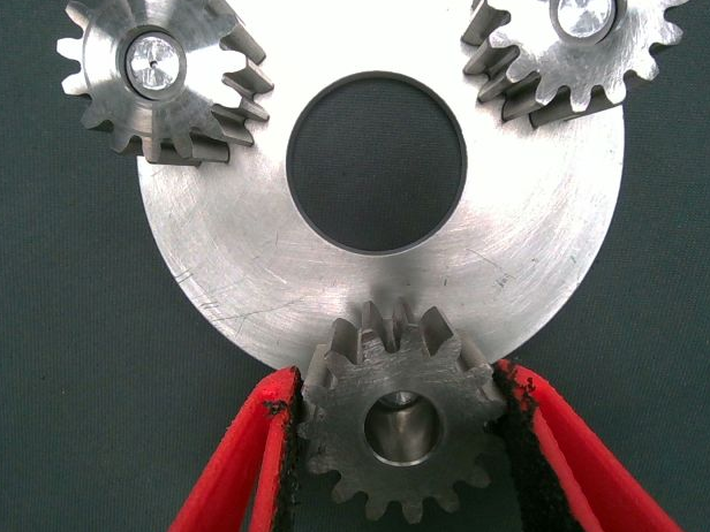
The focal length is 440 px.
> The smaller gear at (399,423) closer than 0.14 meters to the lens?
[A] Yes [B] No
A
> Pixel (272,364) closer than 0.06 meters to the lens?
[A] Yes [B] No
B
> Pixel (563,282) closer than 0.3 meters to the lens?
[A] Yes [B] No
A
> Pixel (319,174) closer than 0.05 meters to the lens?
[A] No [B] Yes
A
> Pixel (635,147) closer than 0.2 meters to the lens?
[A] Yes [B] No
A
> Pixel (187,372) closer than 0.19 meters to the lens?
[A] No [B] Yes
B
